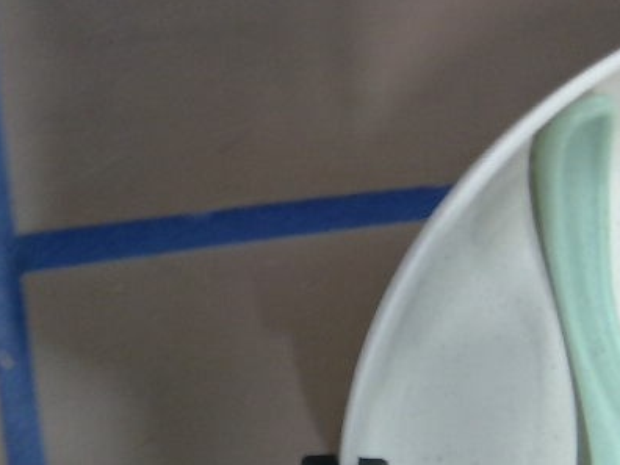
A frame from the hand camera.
Operator: Tell me if pixel column 129, row 212 is beyond 3.2 inches from the camera. Answer yes or no.
Robot: Yes
Operator: Tell me if pixel column 68, row 429 is beyond 3 inches from the camera. Answer yes or no.
Robot: Yes
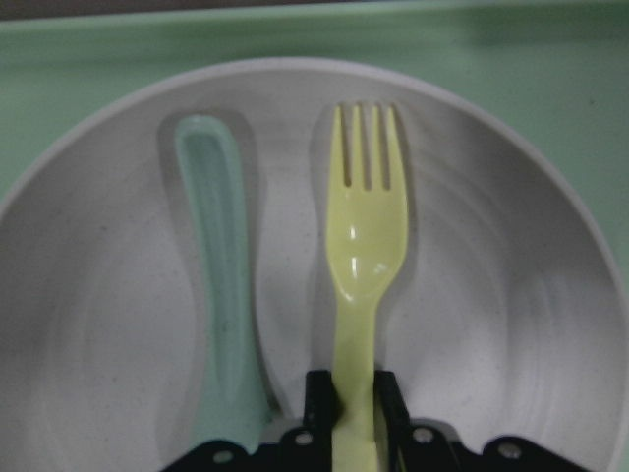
Operator: Tell me if pixel column 357, row 264 is beyond 3 inches from the camera. Answer yes or no.
Robot: Yes
Operator: Tell me if pixel column 334, row 211 is beyond 3.9 inches from the camera. Answer yes or no.
Robot: Yes
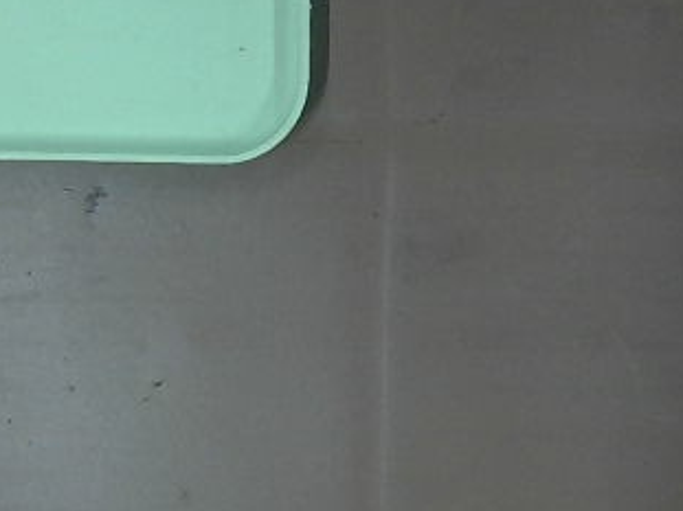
Operator: Tell me if pixel column 124, row 490 is beyond 8 inches from the camera. Answer yes or no.
Robot: Yes
Operator: Tell me if pixel column 255, row 262 is beyond 20 inches from the camera. Answer yes or no.
Robot: No
